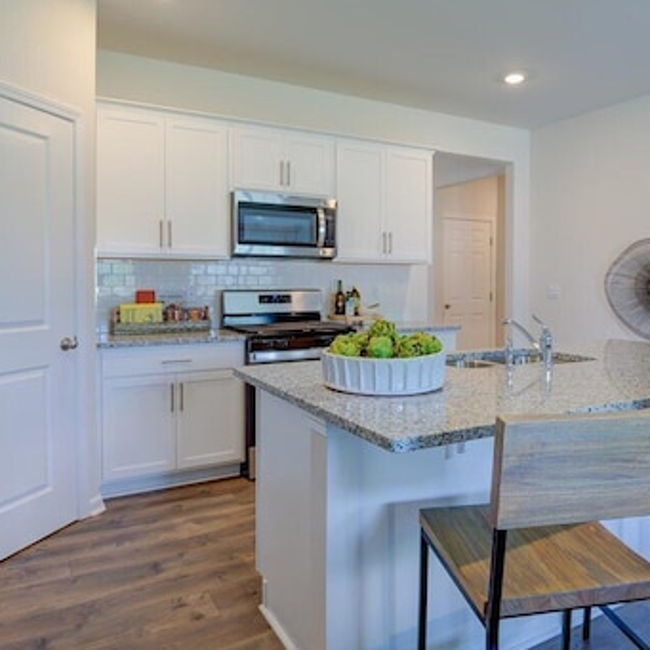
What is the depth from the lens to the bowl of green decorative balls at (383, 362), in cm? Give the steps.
Edge pixels: (320, 357), (445, 357)
True size across the view ≈ 36.8 cm
Apparent size = 445 - 320 = 125 px
Focal length ≈ 550 px
Depth = focal length × true size / apparent size = 550 × 36.8 / 125 = 161.9 cm
